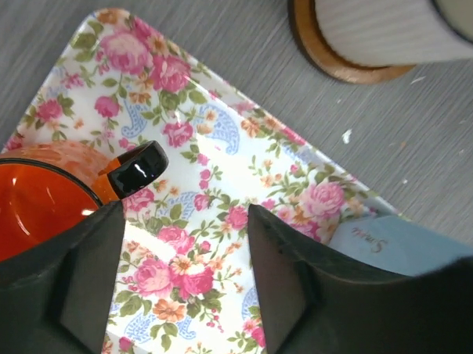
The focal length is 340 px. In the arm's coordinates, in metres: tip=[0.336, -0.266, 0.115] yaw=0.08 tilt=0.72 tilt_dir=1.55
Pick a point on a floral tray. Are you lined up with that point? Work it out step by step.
Floral tray: at (128, 92)
Where the gripper would land, going straight down: (174, 174)
Offset right in the picture ≈ -0.030 m
Offset up in the picture ≈ 0.056 m
Picture right, in the arm's axes = (cos(yaw), sin(yaw)) = (cos(0.08), sin(0.08)) = (0.997, 0.080)
Picture up, in the arm's axes = (-sin(yaw), cos(yaw)) = (-0.080, 0.997)
Move = offset right × picture right + offset up × picture up = -0.030 × (0.997, 0.080) + 0.056 × (-0.080, 0.997) = (-0.034, 0.053) m
New position = tip + move = (0.336, -0.266) + (-0.034, 0.053) = (0.302, -0.213) m
Length of the move = √((-0.034)² + 0.053²) = 0.063 m
Lined up (within 0.02 m)? 0.063 ≥ 0.02, so no
